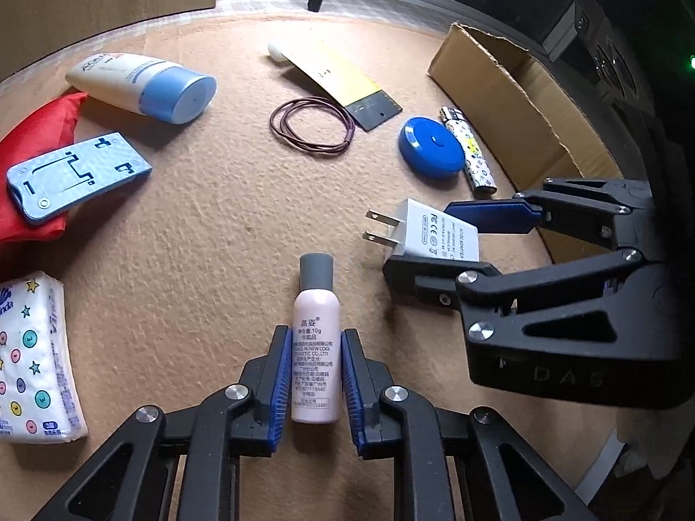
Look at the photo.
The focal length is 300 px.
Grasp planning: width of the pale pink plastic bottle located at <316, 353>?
Best guess: 2 centimeters.
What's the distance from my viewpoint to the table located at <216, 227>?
That's 14 centimeters.
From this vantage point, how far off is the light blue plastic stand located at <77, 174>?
Somewhere near 10 centimeters.
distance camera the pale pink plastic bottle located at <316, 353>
Close to 11 centimeters.
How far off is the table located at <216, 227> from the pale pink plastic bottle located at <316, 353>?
Roughly 8 centimeters in a straight line.
